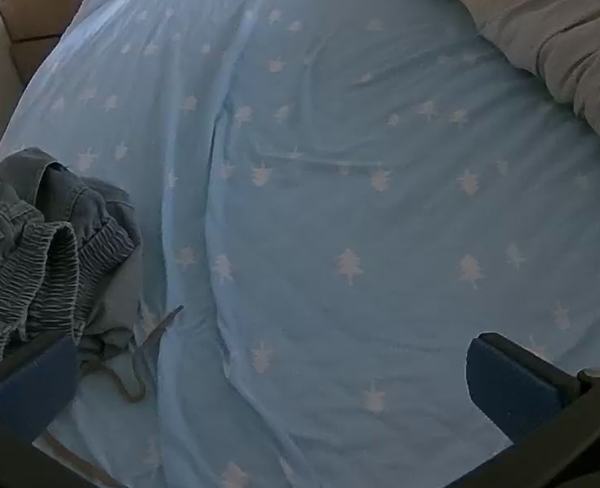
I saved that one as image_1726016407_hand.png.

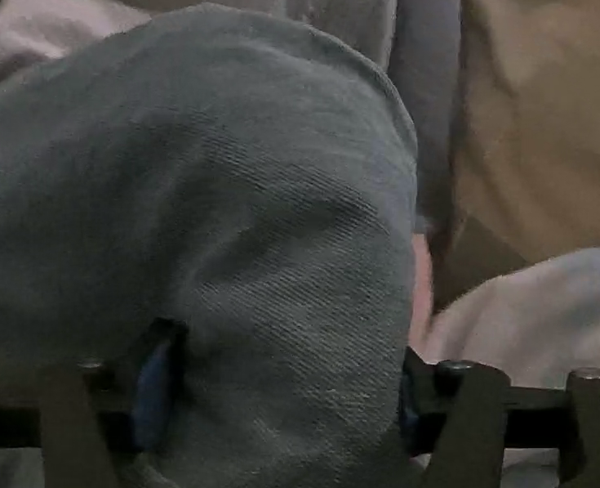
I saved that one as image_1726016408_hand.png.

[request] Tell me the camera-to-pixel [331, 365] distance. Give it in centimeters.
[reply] It's 10.5 centimeters away.
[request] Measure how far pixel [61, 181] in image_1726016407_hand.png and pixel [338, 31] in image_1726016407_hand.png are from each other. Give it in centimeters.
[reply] 55.3 centimeters
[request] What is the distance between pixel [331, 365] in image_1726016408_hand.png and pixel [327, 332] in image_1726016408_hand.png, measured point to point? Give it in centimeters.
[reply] I get 0.6 centimeters.
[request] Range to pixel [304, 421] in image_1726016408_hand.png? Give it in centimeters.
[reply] 10.2 centimeters, roughly.
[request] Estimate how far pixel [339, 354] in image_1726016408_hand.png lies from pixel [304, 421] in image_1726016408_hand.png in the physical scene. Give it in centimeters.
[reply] approx 1.3 centimeters
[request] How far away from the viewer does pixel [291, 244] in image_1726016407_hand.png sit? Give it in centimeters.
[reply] That's 67.1 centimeters.
